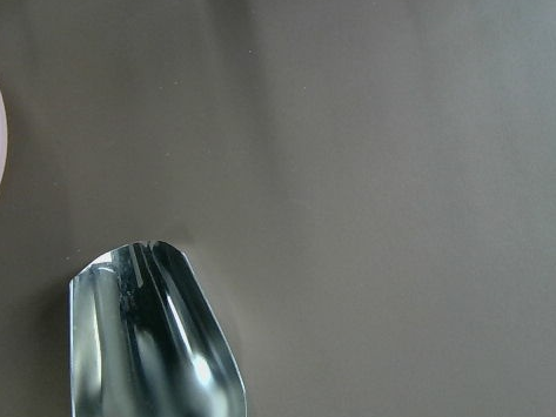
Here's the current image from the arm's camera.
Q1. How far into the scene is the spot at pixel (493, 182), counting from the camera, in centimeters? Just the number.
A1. 34.7

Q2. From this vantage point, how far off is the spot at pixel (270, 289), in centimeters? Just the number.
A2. 34.7

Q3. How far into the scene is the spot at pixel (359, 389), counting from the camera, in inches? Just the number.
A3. 13.7

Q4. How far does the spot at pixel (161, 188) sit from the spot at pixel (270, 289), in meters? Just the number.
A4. 0.094

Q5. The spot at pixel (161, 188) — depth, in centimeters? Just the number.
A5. 34.6

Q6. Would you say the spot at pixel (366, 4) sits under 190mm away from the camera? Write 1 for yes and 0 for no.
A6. 0

